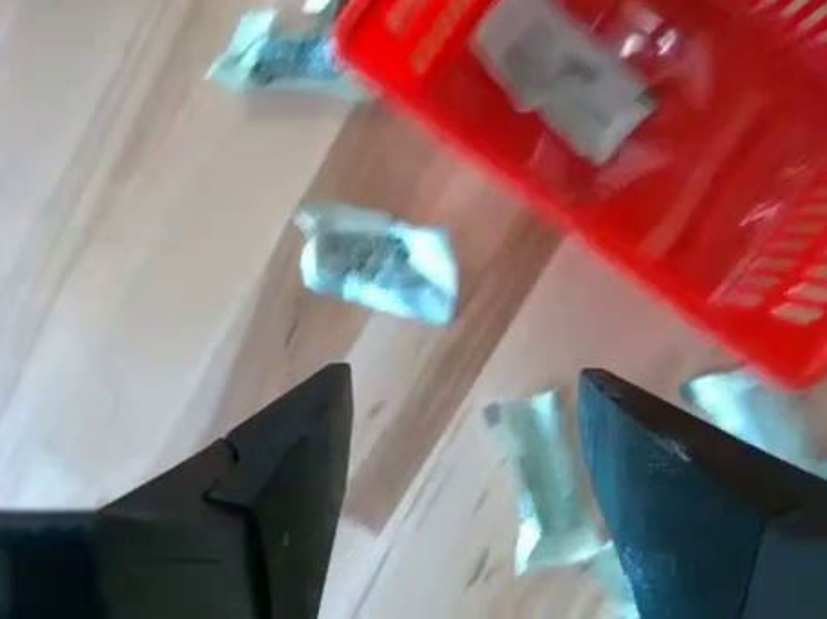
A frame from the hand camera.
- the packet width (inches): 1.3
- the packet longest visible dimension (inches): 2.5
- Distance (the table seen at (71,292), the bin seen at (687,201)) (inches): 9.0
